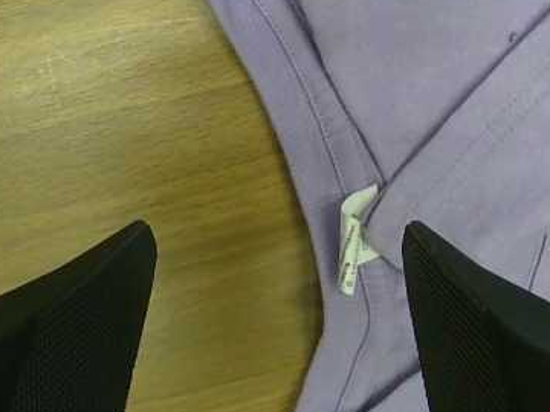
Query: Range to point x=304, y=220? Tell me briefly.
Result: The camera's distance to point x=304, y=220 comes out to 8.3 inches.
Query: I'd like to know the distance between point x=503, y=48 and point x=304, y=220. Tell me briefly.
Result: Between point x=503, y=48 and point x=304, y=220, the distance is 3.6 inches.
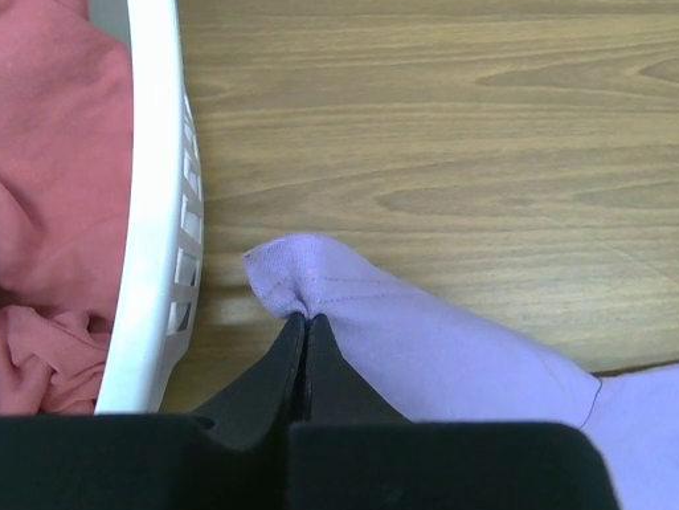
Query: Range to point x=643, y=54? Tell me briefly.
Result: The camera's distance to point x=643, y=54 comes out to 12.2 inches.
Query: I'd like to know the distance between point x=448, y=260 and point x=522, y=117. Tell me briefly.
Result: Between point x=448, y=260 and point x=522, y=117, the distance is 3.7 inches.
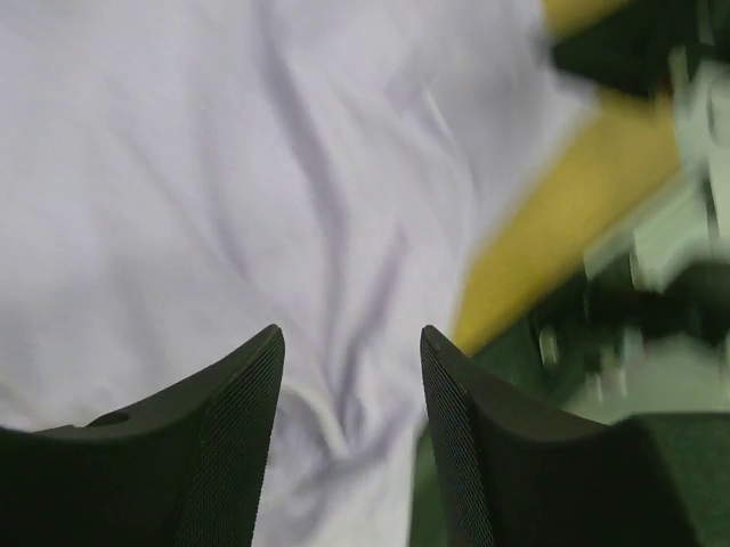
Query: Range to point x=303, y=487? Tell me briefly.
Result: The camera's distance to point x=303, y=487 comes out to 11.5 inches.
Query: I'd like to know the distance between point x=460, y=196 and point x=24, y=326. Tell me briefly.
Result: Between point x=460, y=196 and point x=24, y=326, the distance is 12.2 inches.
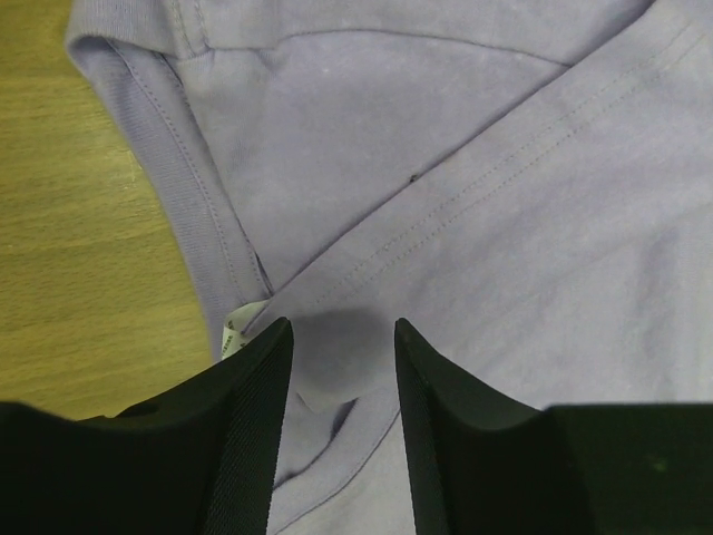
Query: Range to point x=232, y=184? Tell me briefly.
Result: The camera's distance to point x=232, y=184 comes out to 5.7 inches.
Query: I'd like to know the distance between point x=232, y=184 and point x=137, y=301. Tell me briefly.
Result: Between point x=232, y=184 and point x=137, y=301, the distance is 2.2 inches.
